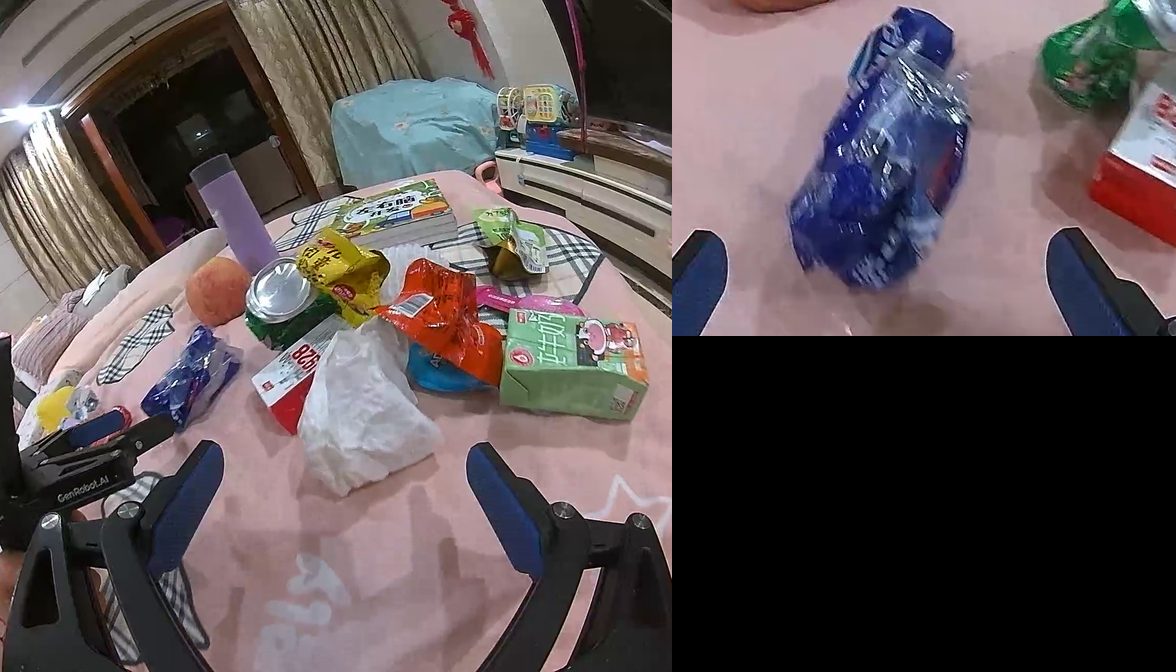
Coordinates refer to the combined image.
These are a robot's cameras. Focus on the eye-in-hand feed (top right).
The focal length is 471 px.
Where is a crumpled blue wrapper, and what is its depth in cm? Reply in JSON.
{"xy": [886, 168], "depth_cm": 13.5}
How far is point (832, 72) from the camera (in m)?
0.228
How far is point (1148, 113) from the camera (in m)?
0.173
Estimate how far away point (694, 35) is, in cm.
24.9
